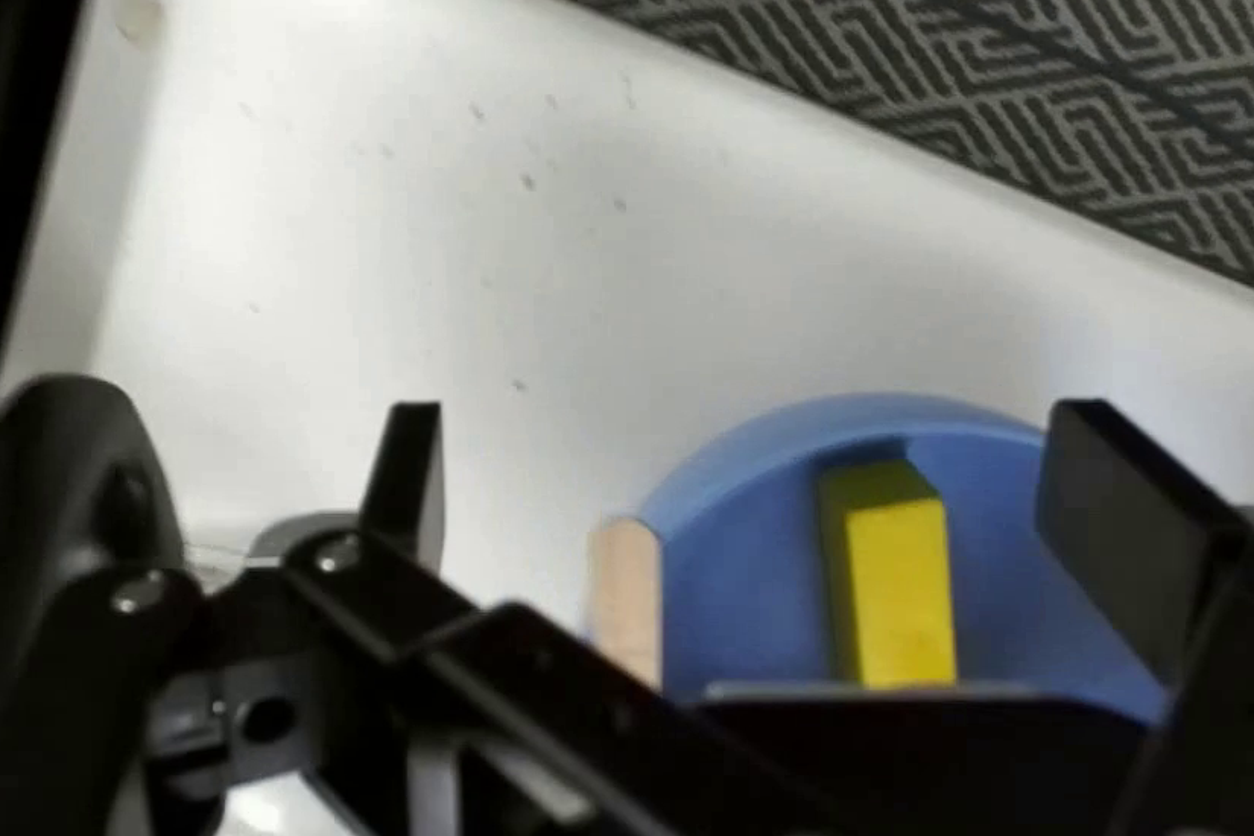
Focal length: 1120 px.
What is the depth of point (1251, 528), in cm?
12.2
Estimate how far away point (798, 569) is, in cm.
33.8
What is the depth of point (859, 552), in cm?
30.4
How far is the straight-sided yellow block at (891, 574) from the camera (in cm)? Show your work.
Actual span: about 3.5 cm
Edge pixels: (824, 580), (949, 570)
Span in the image = sqrt((949 - 824)^2 + (580 - 570)^2) = 125 px
Distance = focal length * actual span / span in the image = 1120 * 3.5 / 125 = 31.4 cm
